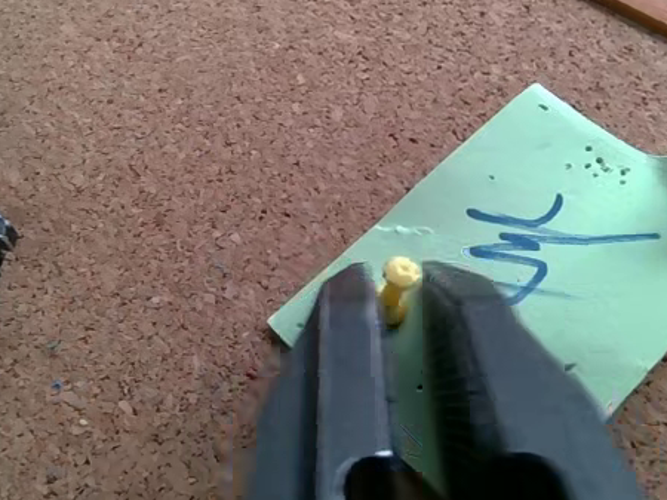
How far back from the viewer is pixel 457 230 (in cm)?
11.1

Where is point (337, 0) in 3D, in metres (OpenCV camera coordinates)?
(0.001, -0.062, 0.145)

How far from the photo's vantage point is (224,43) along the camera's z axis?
0.455 ft

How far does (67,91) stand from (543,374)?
0.120 m

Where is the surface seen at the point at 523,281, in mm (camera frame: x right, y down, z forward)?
(35, 6, 106)

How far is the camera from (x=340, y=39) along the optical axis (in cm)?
13.8

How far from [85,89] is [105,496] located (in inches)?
3.54

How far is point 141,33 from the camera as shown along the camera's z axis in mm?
142

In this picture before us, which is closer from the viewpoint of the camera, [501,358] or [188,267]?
[501,358]

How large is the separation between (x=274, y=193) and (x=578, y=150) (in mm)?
62

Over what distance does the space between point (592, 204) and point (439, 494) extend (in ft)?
0.204

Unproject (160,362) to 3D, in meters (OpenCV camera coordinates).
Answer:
(-0.030, 0.020, 0.101)

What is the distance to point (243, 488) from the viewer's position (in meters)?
0.091

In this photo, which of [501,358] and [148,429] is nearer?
[501,358]

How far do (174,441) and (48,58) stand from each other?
9.9 cm

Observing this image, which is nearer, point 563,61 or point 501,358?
point 501,358

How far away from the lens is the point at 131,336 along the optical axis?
0.104 metres

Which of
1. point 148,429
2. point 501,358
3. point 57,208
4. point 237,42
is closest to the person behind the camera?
point 501,358

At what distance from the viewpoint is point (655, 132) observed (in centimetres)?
12.3

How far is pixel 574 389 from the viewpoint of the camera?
0.214 feet

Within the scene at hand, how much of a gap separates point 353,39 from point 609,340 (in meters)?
0.087

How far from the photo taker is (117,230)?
0.376 feet

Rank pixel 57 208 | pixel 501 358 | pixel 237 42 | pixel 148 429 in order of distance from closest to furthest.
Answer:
pixel 501 358 → pixel 148 429 → pixel 57 208 → pixel 237 42
